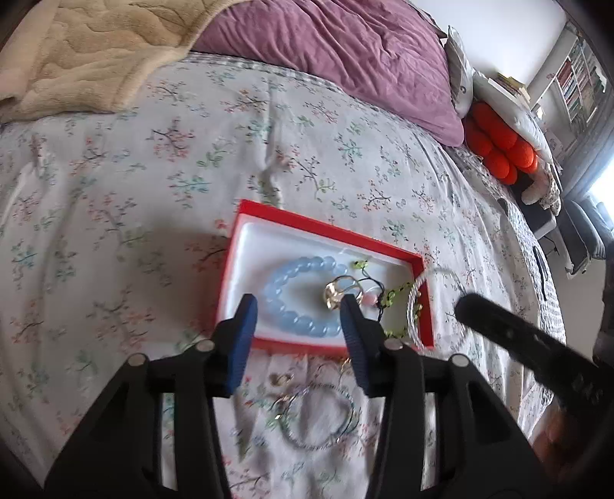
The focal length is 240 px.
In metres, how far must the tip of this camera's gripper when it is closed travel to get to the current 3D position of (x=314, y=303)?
0.039

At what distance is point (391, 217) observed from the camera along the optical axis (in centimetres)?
30.8

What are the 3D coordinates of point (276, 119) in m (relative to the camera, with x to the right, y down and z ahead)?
(-0.026, -0.153, 0.268)

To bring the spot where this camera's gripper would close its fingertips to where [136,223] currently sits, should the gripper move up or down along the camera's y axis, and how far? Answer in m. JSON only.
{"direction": "up", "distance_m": 0.051}

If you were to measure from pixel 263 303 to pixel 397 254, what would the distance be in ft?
0.445

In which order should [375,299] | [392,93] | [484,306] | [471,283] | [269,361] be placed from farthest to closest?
[392,93] → [471,283] → [375,299] → [269,361] → [484,306]

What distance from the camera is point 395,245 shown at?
28.2cm

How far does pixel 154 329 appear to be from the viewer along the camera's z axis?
0.464 ft

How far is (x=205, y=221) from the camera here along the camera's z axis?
200 mm

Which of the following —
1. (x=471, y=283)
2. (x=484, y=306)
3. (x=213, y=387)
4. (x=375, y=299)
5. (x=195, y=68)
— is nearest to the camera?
(x=213, y=387)

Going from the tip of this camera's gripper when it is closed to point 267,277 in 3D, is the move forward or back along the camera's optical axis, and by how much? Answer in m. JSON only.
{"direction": "forward", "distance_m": 0.033}

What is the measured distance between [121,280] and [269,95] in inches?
11.37

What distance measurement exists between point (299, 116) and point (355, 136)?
0.302 ft

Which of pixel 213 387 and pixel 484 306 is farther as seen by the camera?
pixel 484 306

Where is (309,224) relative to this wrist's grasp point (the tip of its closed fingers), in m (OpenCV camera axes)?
(0.010, -0.049, 0.052)

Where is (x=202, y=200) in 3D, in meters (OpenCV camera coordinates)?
(-0.089, -0.039, 0.209)

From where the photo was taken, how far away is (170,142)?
225 mm

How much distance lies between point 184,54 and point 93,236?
383 mm

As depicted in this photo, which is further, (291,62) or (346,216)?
(291,62)

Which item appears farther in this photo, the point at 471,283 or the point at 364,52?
the point at 364,52

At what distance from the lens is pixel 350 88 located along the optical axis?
449 millimetres

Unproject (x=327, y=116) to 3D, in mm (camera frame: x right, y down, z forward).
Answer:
(45, -185, 312)

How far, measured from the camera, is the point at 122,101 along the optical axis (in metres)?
0.193

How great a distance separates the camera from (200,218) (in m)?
0.199

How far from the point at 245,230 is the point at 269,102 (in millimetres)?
204

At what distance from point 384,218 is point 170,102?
0.319 meters

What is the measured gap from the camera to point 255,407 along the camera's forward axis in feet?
0.472
